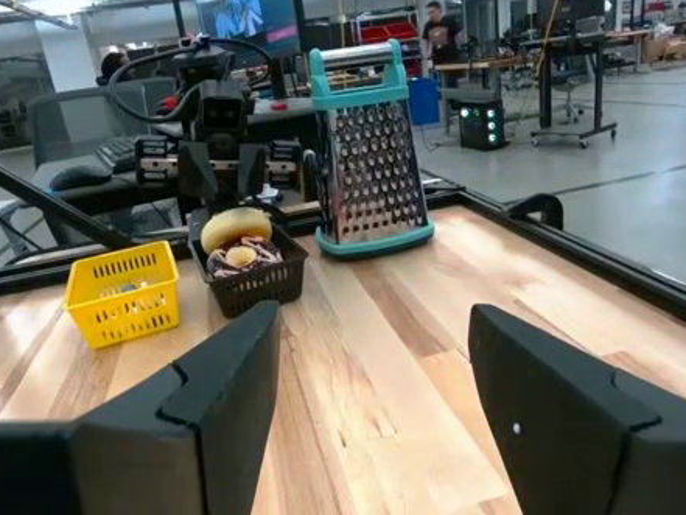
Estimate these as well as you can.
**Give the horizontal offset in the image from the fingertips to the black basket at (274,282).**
About 69mm left.

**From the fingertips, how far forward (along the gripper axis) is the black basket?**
392mm forward.

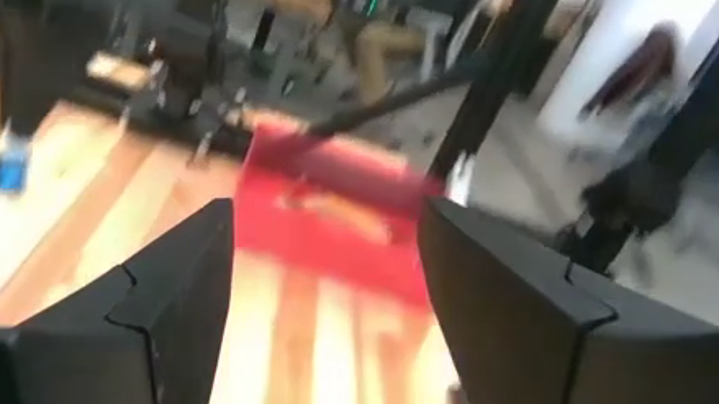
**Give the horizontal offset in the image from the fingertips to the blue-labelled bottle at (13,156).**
About 178mm left.

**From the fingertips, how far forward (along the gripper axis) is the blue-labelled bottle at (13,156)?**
202mm forward.

